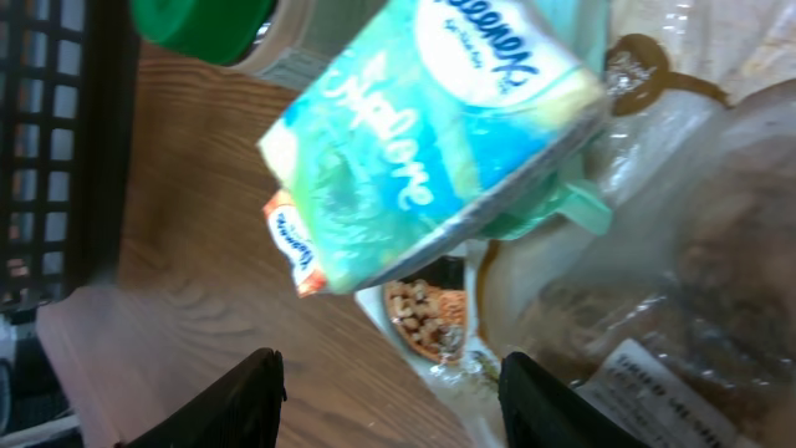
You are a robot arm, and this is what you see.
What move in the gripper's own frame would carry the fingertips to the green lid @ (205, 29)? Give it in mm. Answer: It's 61 mm to the left, 74 mm up and 71 mm forward.
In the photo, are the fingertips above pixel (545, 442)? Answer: Yes.
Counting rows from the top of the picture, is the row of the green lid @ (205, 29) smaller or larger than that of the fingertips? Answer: The row number is smaller for the green lid @ (205, 29).
